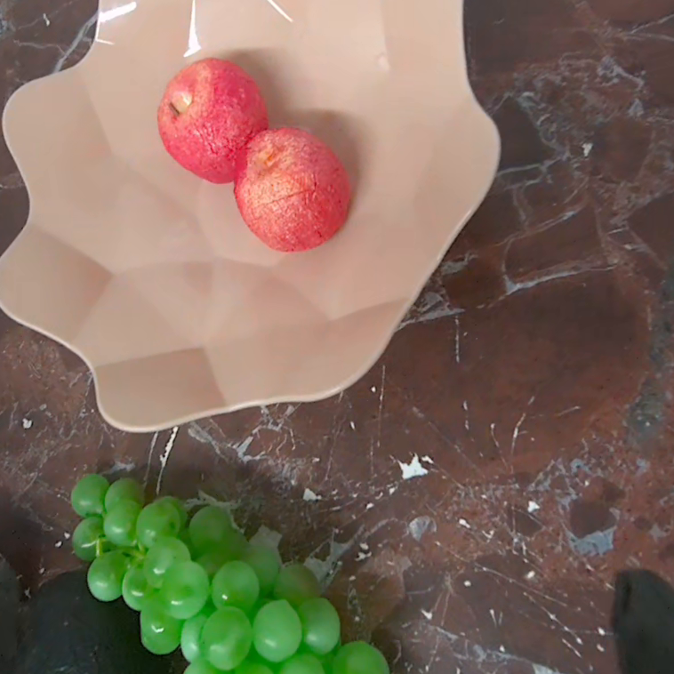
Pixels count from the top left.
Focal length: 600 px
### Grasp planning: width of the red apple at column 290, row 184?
The red apple at column 290, row 184: about 0.053 meters.

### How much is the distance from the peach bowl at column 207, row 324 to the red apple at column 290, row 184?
The distance is about 0.082 meters.

